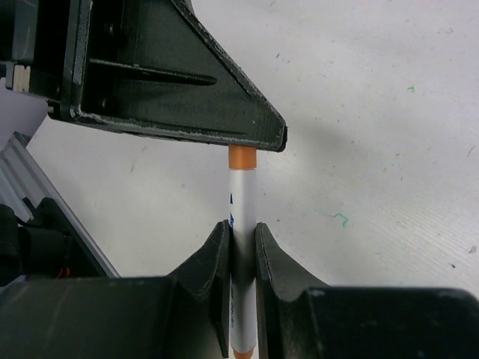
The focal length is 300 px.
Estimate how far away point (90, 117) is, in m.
0.11
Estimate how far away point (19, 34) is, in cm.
10.5
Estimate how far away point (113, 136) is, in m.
0.46
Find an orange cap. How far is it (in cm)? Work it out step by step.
Pixel: (242, 156)
Edges: (228, 157), (256, 157)
Apparent span = 256 - 228 = 28 px
Physical span: about 1.2 cm
Depth = focal length * physical span / apparent span = 300 * 1.2 / 28 = 12.9 cm
